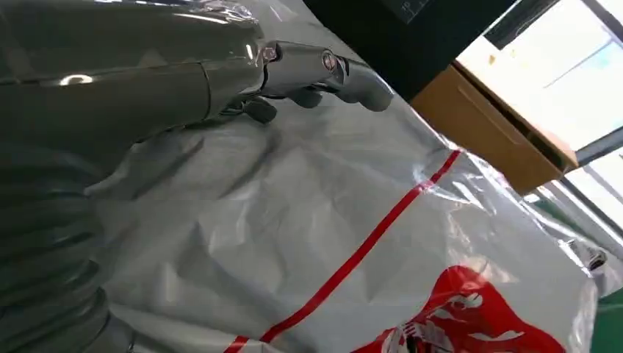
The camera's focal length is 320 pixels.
* **nearer to lens (the surface at (430, 38) / the surface at (599, 173)):** The surface at (430, 38)
* **lens-to-surface at (571, 118) distance:** 215.0 cm
* **the surface at (482, 89) depth from viewpoint:** 31.6 cm
* **viewer distance to the surface at (605, 193):** 231.0 cm
* **the surface at (449, 35) depth from viewpoint:** 25.9 cm
* **the surface at (385, 53) depth:** 28.4 cm
